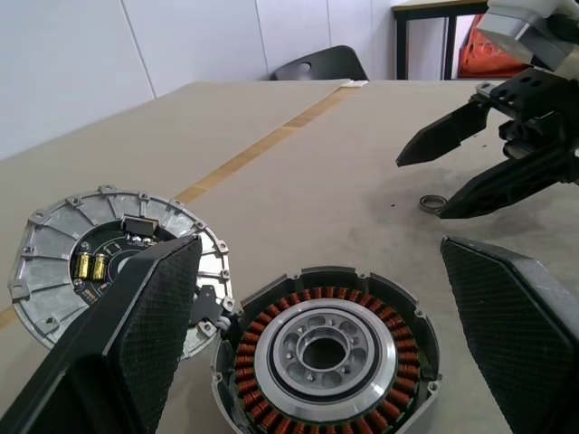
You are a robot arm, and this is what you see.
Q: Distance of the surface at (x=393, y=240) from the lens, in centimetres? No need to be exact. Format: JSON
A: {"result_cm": 23}
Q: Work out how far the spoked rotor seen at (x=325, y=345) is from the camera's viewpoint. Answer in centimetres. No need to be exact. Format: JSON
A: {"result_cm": 15}
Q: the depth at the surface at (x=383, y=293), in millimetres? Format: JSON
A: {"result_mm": 168}
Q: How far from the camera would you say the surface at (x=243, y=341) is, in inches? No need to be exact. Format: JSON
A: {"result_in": 6}
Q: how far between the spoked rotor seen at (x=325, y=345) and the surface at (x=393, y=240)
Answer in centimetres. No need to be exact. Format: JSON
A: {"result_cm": 10}
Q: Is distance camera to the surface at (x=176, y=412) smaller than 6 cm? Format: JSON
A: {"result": false}
